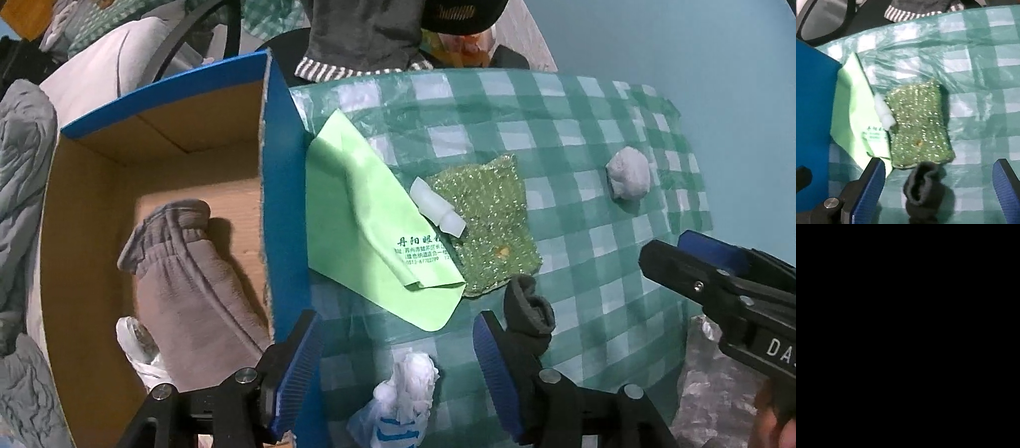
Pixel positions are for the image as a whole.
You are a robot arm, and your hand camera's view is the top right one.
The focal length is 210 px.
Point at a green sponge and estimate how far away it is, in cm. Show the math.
Location: (917, 125)
Edge pixels: (913, 83), (923, 162)
Size in the image = √((923 − 913)² + (162 − 83)²) = 80 px
True size ≈ 10.3 cm
Distance from the camera = focal length × true size / size in the image = 210 × 10.3 / 80 = 27.0 cm
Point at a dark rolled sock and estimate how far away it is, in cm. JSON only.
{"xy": [923, 199], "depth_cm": 20.2}
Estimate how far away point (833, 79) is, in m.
0.307
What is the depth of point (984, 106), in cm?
25.0
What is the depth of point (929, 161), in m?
0.241
